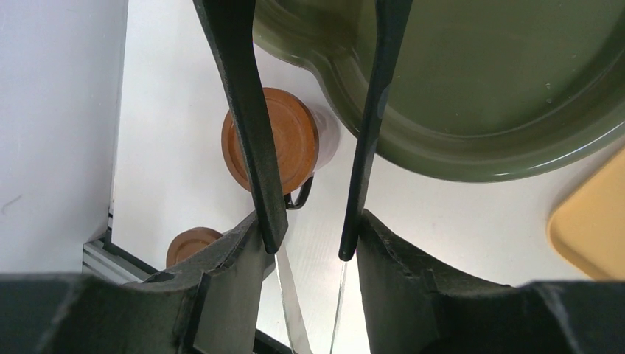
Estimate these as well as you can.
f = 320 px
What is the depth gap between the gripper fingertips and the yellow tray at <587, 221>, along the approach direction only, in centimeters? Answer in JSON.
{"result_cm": 7.3}
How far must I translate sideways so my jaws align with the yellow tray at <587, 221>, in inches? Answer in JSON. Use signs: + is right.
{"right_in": 10.2}
